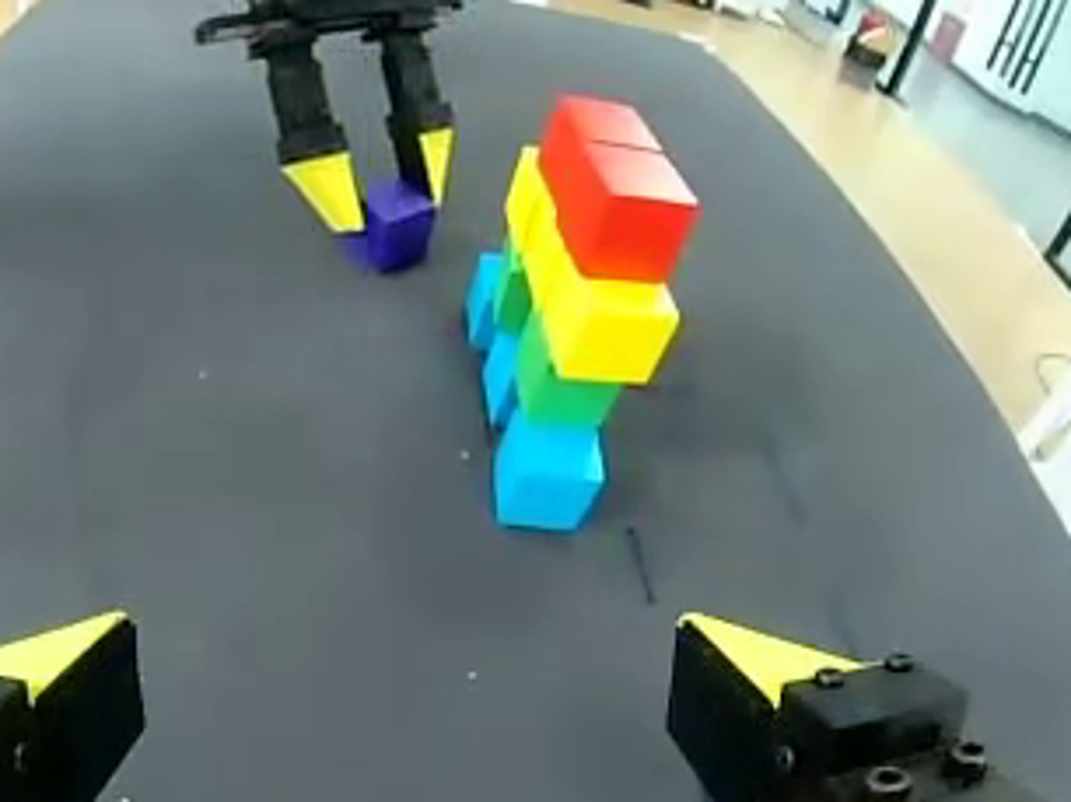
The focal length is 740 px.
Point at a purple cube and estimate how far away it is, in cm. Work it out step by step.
Position in the image: (397, 215)
Edge pixels: (390, 272), (402, 182)
Apparent size = sqrt((402 - 390)^2 + (272 - 182)^2) = 91 px
Actual size: about 4.3 cm
Depth = focal length * actual size / apparent size = 740 * 4.3 / 91 = 35.0 cm
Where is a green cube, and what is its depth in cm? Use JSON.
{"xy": [561, 401], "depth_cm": 23.4}
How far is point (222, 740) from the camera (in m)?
0.185
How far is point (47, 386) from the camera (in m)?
0.259
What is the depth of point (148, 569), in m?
0.218
